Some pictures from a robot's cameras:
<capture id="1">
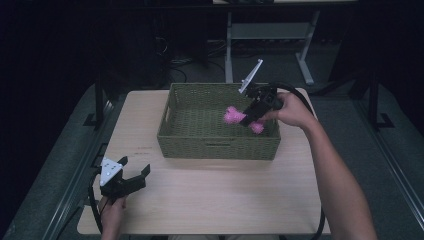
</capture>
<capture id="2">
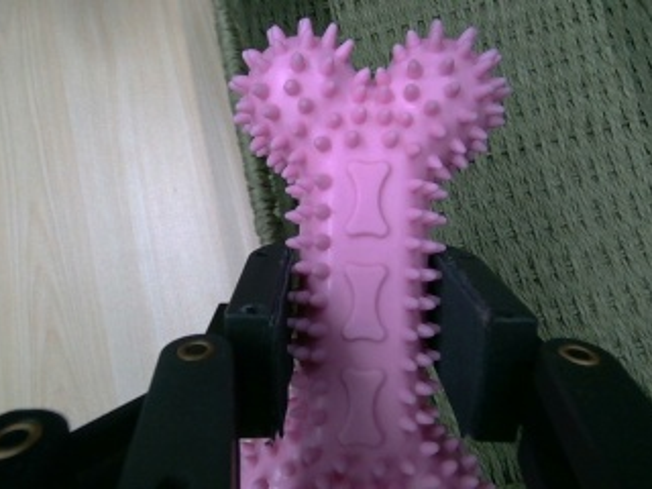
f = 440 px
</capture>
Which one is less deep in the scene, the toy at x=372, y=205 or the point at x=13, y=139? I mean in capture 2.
the toy at x=372, y=205
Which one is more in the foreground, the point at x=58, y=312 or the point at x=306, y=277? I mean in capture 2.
the point at x=306, y=277
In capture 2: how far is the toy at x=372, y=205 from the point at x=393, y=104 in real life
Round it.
2 cm
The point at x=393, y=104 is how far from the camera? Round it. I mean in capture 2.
8 cm
